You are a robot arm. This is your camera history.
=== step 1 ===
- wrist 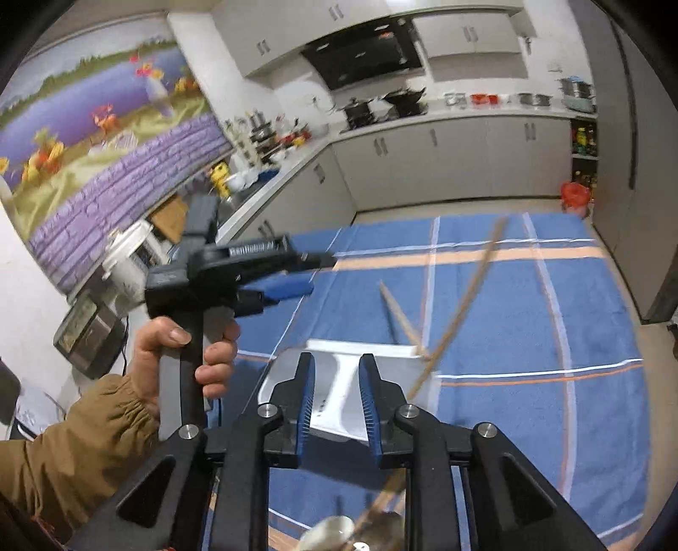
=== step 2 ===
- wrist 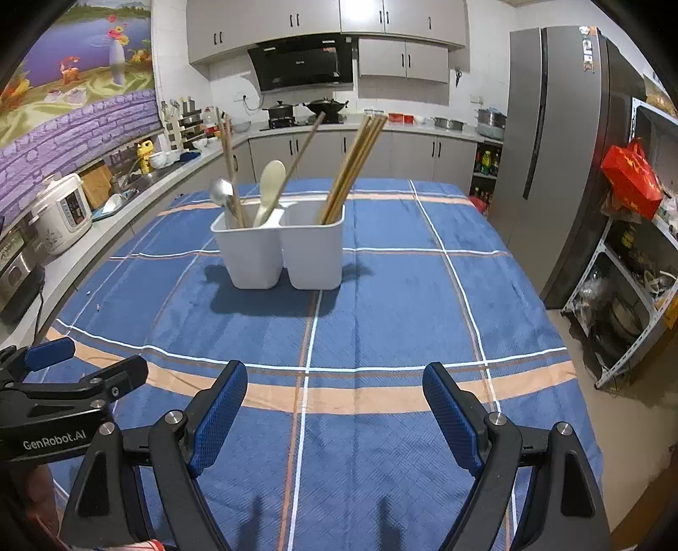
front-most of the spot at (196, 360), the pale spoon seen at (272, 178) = spot at (196, 360)
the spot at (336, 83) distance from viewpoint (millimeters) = 1837
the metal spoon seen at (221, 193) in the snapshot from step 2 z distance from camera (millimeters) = 304
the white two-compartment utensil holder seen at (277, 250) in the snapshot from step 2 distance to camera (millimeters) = 289
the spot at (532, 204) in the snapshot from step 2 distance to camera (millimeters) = 1189
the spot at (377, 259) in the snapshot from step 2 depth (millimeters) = 367
